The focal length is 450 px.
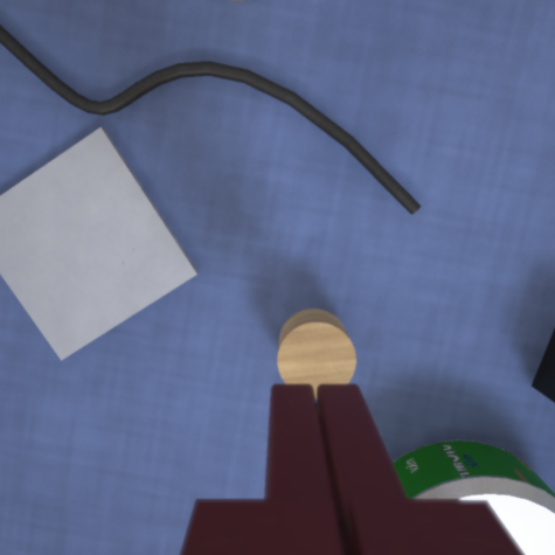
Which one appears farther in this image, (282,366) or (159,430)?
(159,430)

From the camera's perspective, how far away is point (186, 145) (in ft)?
0.58

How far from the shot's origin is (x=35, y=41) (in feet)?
0.57

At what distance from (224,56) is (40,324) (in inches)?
5.11

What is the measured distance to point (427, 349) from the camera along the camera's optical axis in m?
0.19

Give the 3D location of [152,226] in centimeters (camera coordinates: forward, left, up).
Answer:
(17.9, 4.9, 2.0)

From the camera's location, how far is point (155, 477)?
198 mm

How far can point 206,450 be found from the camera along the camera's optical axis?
0.643 ft

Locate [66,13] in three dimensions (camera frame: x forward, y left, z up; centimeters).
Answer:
(17.3, 8.1, 10.1)

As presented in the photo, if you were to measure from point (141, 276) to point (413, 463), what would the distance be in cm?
13.1

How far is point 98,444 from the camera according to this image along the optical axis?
0.20m

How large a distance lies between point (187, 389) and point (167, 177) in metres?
0.09

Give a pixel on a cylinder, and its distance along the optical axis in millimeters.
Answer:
(316,349), 164 millimeters

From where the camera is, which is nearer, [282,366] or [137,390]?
[282,366]

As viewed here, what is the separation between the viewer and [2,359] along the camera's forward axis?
0.633ft

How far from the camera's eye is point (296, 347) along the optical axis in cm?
16.4

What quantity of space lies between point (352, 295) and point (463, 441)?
0.07 metres

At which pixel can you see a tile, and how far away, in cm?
(81, 244), 18.1 cm
